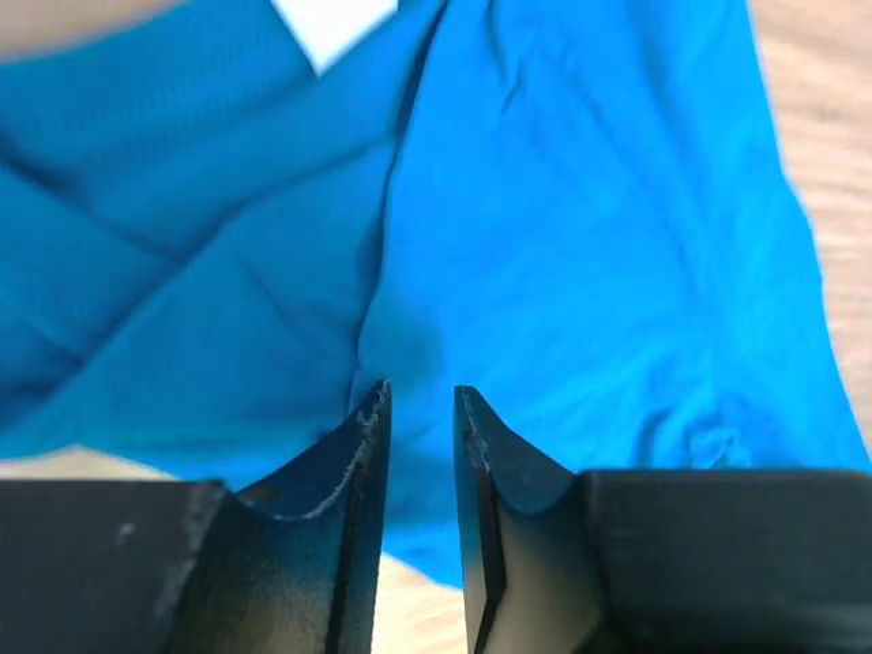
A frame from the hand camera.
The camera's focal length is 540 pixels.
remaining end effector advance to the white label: 5.3 cm.
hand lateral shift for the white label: Left 2.2 cm.
